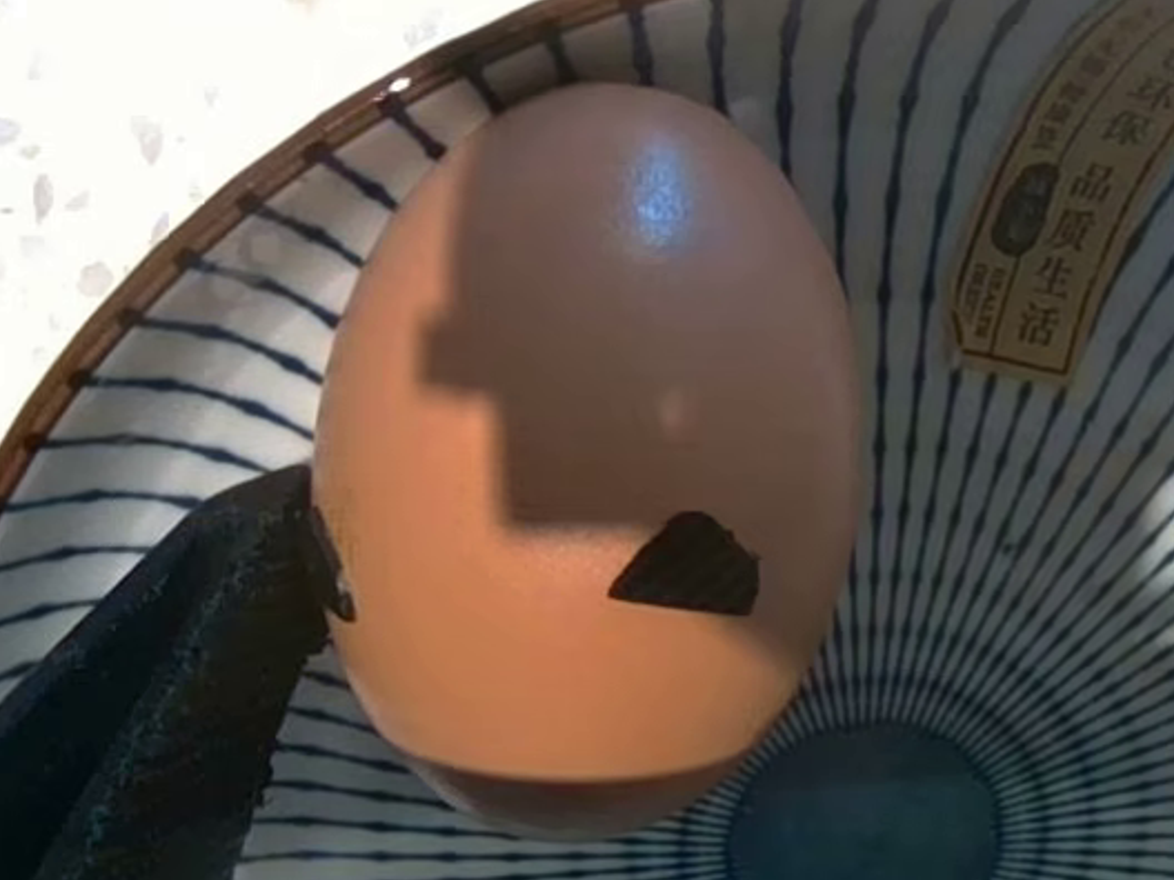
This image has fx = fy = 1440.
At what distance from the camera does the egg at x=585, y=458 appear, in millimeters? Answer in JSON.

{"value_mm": 95}

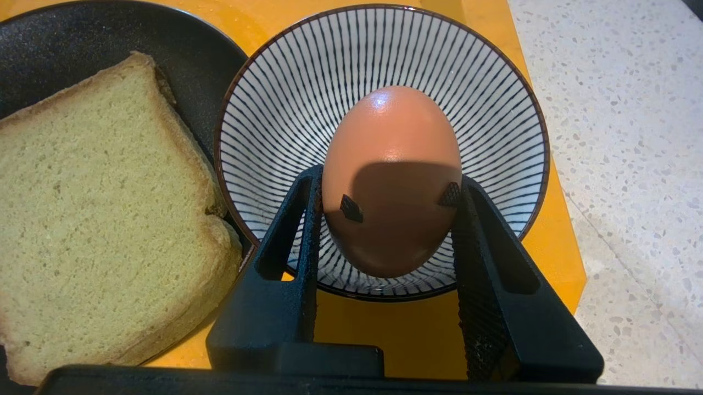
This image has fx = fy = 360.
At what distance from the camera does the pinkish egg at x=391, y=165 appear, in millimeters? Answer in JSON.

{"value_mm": 94}

